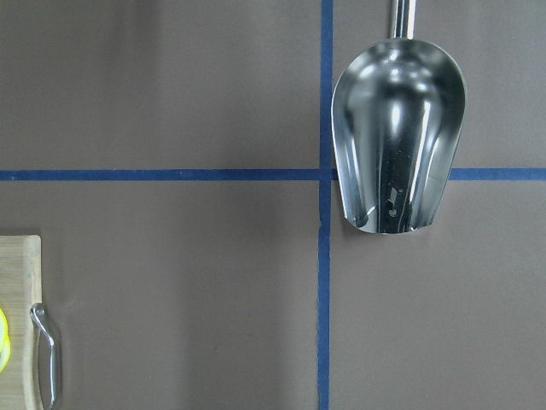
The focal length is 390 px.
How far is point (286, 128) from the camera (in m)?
0.341
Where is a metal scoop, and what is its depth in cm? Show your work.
Pixel: (398, 100)
Endpoints: (332, 116), (462, 116)
Size in pixels = 462 − 332 = 130 px
True size ≈ 9.5 cm
Depth = focal length × true size ÷ size in pixels = 390 × 9.5 ÷ 130 = 28.5 cm
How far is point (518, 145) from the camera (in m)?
0.320
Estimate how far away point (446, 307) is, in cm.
32.5
